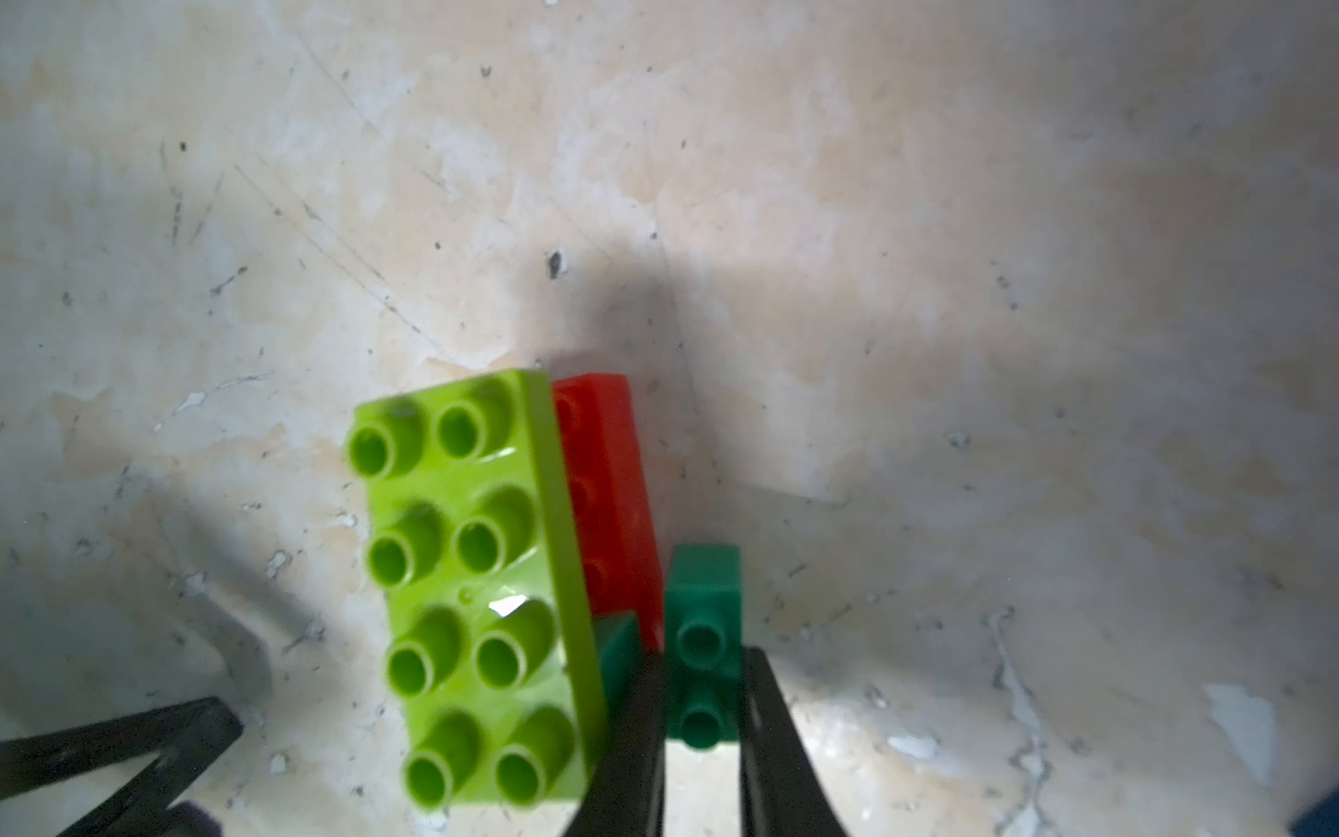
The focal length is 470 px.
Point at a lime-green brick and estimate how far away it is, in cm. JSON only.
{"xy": [471, 556], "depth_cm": 6.9}
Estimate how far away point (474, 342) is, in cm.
12.6
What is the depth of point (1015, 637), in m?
0.102
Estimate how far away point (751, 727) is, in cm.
7.4
